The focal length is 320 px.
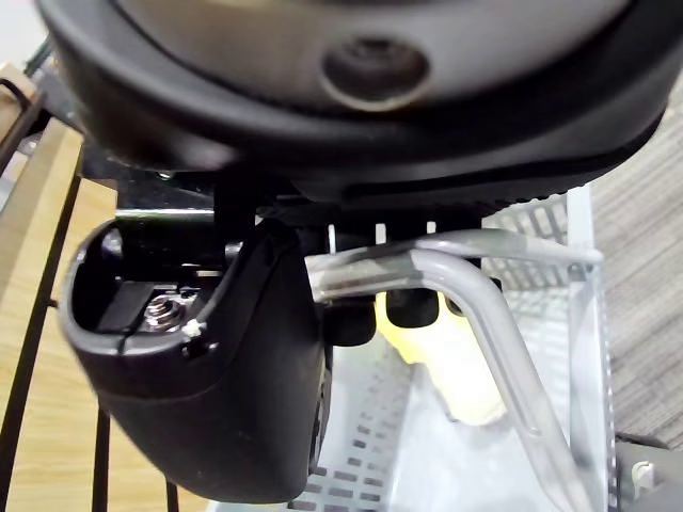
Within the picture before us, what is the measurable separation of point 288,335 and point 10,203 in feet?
1.929

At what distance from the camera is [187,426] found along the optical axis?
54 millimetres

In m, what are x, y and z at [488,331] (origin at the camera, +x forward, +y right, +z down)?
(0.088, 0.038, 0.019)

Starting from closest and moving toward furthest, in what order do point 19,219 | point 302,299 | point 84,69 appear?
1. point 84,69
2. point 302,299
3. point 19,219

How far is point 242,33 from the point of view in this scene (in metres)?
0.040

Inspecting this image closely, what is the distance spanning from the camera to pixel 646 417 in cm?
43.6

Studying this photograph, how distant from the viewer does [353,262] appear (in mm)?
93

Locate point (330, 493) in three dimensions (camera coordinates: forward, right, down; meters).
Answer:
(0.252, -0.014, 0.181)

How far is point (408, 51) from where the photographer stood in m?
0.043

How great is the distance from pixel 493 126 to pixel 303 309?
5.6cm

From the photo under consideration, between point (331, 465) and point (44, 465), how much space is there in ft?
0.947

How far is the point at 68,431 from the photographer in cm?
34.1

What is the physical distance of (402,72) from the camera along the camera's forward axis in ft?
0.147

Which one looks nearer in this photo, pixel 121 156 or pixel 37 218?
pixel 121 156

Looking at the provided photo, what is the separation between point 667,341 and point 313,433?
597 millimetres

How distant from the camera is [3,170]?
453 mm

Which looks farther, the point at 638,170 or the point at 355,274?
the point at 638,170

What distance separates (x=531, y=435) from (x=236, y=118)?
0.376 feet

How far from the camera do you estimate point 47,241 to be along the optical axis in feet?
1.494

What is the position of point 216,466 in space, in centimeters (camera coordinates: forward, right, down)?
(6.2, -2.5, 4.0)

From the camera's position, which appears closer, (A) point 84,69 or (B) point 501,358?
(A) point 84,69

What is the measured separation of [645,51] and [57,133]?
0.831m

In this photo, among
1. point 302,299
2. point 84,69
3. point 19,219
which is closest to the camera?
point 84,69
